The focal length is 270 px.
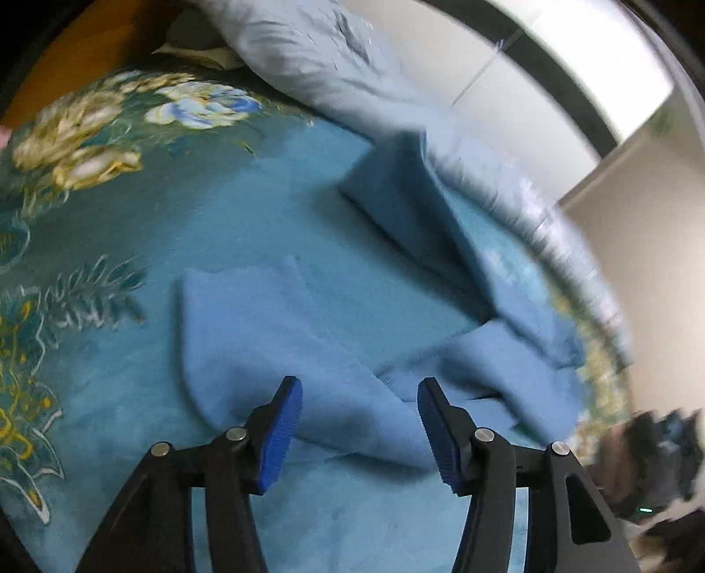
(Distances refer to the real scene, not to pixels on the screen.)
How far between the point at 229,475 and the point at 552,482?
91 millimetres

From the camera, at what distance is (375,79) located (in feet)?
1.633

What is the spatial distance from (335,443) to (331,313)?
0.105m

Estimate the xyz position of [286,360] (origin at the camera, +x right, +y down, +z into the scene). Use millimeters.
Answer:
(-46, 33, 171)

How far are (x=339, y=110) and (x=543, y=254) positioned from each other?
53.4cm

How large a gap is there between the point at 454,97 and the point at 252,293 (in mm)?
1658

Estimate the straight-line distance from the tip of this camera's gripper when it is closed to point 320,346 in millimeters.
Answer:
65

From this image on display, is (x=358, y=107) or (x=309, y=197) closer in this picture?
(x=309, y=197)

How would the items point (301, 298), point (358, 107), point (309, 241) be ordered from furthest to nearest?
point (358, 107) → point (309, 241) → point (301, 298)

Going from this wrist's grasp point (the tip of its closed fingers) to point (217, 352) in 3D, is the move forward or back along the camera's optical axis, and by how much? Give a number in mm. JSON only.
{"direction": "forward", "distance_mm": 25}

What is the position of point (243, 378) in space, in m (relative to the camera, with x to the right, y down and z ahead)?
(-0.070, 0.042, 0.154)

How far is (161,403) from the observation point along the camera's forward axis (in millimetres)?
122

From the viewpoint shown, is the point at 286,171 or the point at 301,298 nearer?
the point at 301,298

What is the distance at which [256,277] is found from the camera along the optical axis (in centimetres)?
19.9

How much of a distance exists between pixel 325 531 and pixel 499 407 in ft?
0.617

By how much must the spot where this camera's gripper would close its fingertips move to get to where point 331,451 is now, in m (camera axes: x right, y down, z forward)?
(-0.016, 0.053, 0.023)

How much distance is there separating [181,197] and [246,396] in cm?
18.7

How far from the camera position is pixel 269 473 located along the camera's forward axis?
0.224ft

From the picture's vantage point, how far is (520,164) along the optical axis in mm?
1323

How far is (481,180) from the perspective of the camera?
479 mm

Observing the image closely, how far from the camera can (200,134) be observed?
24.4 centimetres

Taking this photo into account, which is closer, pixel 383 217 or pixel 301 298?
pixel 301 298

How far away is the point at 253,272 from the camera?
0.200 meters

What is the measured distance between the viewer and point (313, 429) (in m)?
0.152

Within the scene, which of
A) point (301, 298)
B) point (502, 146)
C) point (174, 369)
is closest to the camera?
point (174, 369)

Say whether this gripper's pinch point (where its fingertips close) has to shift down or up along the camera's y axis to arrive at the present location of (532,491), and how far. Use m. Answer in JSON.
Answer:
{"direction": "down", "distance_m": 0.024}

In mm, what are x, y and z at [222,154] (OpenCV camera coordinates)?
(-154, -178, 245)
